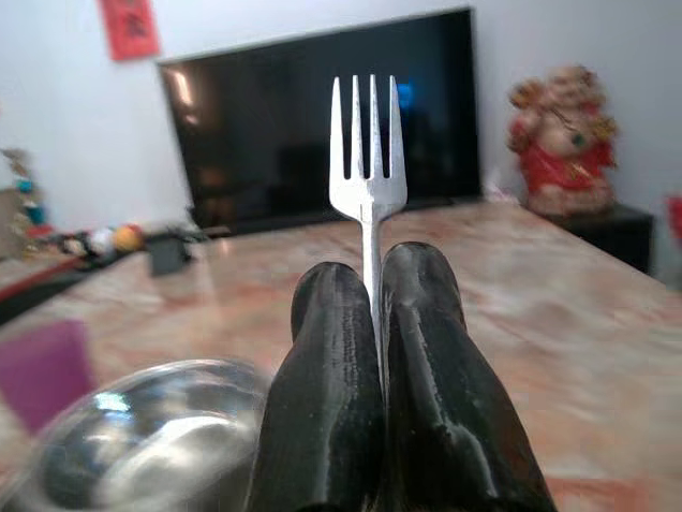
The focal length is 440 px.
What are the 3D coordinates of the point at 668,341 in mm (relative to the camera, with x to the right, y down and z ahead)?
(271, 71, 355)

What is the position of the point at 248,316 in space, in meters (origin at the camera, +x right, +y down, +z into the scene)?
(-0.117, 0.076, 0.544)

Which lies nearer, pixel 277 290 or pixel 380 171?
pixel 380 171

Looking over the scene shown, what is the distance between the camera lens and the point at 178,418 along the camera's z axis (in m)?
0.32

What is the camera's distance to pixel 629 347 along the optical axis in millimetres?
356

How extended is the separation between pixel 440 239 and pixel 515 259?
16.6cm

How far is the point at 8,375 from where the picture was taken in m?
0.32

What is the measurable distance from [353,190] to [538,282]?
0.44 metres

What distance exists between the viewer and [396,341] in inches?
2.89

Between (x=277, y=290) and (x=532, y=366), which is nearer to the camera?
(x=532, y=366)

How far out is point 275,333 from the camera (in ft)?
1.60

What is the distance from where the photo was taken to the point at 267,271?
72.0 centimetres

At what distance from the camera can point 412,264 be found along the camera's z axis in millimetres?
99

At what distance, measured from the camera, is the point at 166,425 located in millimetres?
315

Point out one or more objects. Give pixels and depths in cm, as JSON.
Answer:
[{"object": "fork", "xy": [369, 180], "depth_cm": 12.7}]

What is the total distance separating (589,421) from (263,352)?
0.29 metres

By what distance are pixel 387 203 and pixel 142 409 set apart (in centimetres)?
28.1

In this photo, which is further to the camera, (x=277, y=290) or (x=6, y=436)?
(x=277, y=290)
